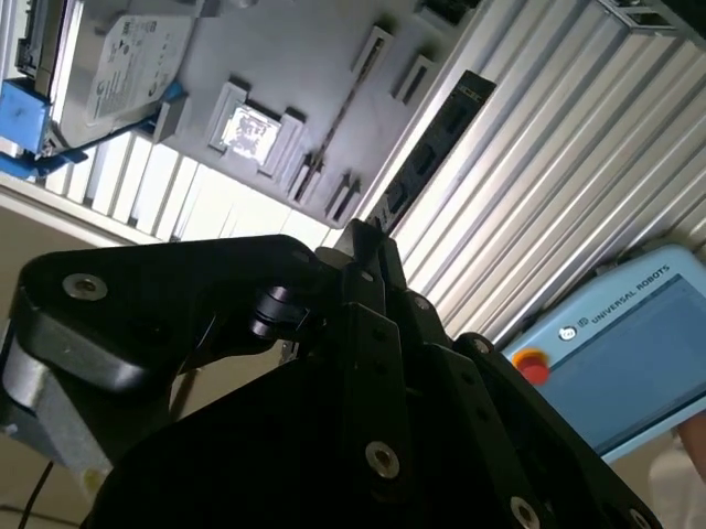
[INFO] the spot at (542, 90) distance from lens: 33.7 cm.
[INFO] lens-to-spot at (562, 122) distance: 34.9 cm.
[INFO] the spot at (377, 280) depth: 12.3 cm.
[INFO] estimated depth of the spot at (314, 117): 34.0 cm.
[INFO] the spot at (278, 288) camera depth: 10.1 cm.
[INFO] lens-to-spot at (665, 319) distance: 41.0 cm.
[INFO] the spot at (236, 261) depth from viewpoint: 9.7 cm.
